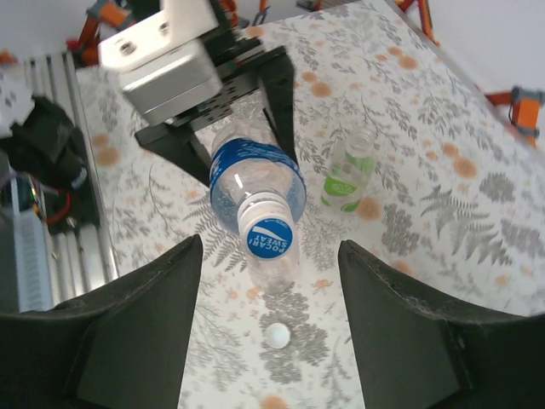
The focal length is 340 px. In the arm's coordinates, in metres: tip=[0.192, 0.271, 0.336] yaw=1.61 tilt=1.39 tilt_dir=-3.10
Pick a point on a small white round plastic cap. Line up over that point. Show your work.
Small white round plastic cap: at (277, 334)
Where the gripper would land: (268, 342)
Error right in the picture ≈ 0.011 m
Error up in the picture ≈ 0.010 m
Picture right, in the arm's axes = (cos(yaw), sin(yaw)) = (cos(1.61), sin(1.61)) = (-0.039, 0.999)
Picture up, in the arm's axes = (-sin(yaw), cos(yaw)) = (-0.999, -0.039)
Move = error right * picture right + error up * picture up = 0.011 * (-0.039, 0.999) + 0.010 * (-0.999, -0.039) = (-0.010, 0.011) m
New position = tip + move = (0.192, 0.271) + (-0.010, 0.011) = (0.182, 0.282) m
Distance to move = sqrt((-0.010)^2 + 0.011^2) = 0.015 m
Lined up already (within 0.02 m)? 0.015 < 0.02, so yes
